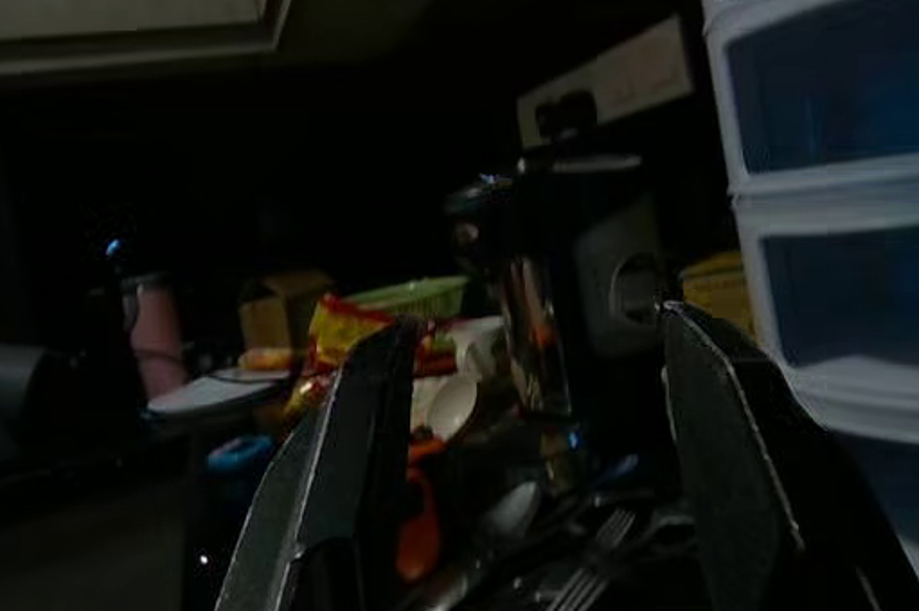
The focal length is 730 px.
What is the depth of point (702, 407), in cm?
9.3
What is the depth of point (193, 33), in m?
1.15
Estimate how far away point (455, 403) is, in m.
0.77
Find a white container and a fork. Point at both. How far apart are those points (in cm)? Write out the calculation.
White container: at (871, 338), depth ≈ 41.7 cm
Fork: at (587, 583), depth ≈ 41.5 cm
Offset in the image plane ≈ 21.4 cm
Depth offset = 41.7 − 41.5 = 0.2 cm
Straight-line distance = √(offset in the image plane² + depth offset²) = √(21.4² + 0.2²) = 21.4 cm
